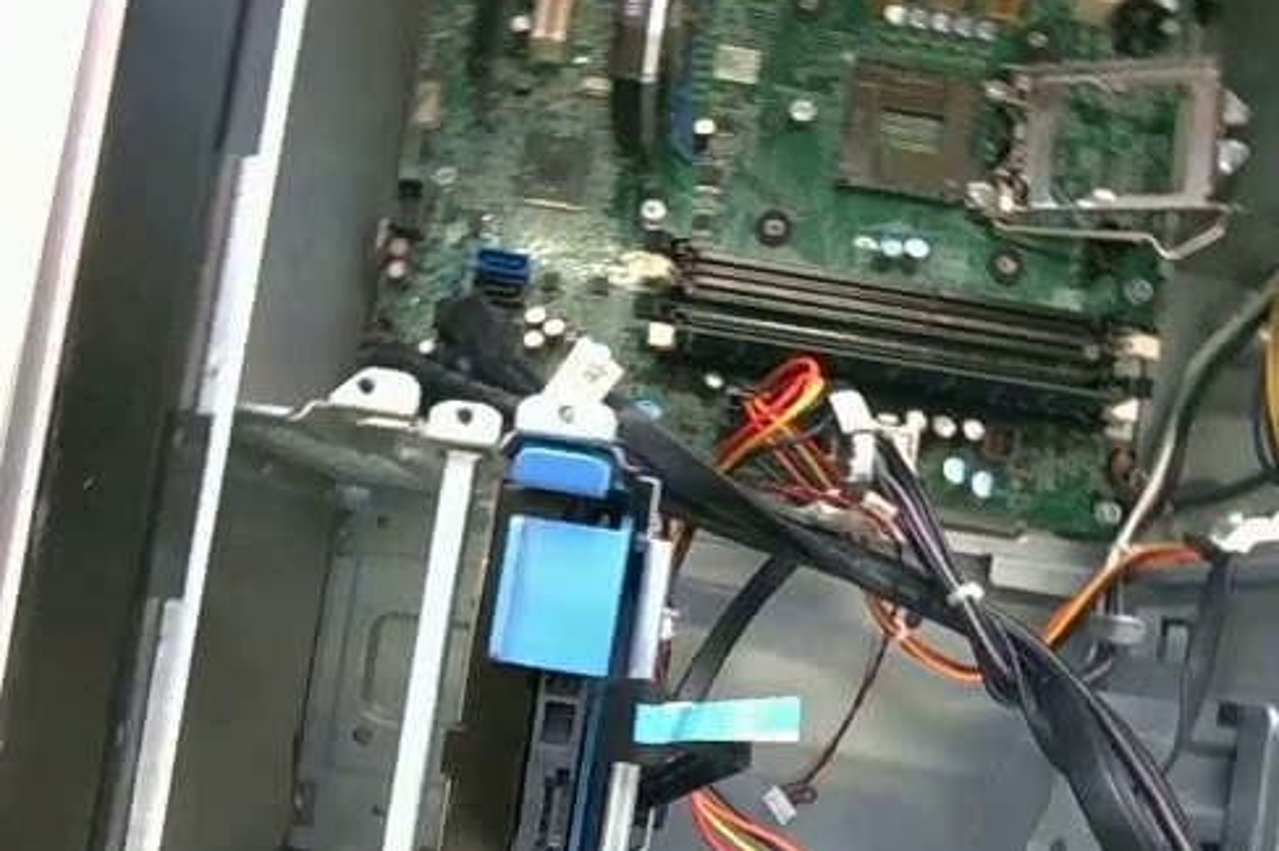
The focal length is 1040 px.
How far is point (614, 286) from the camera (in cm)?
32.6
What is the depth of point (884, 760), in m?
0.34
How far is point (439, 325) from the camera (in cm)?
29.5
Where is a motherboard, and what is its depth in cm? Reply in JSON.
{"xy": [942, 82], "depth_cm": 32.9}
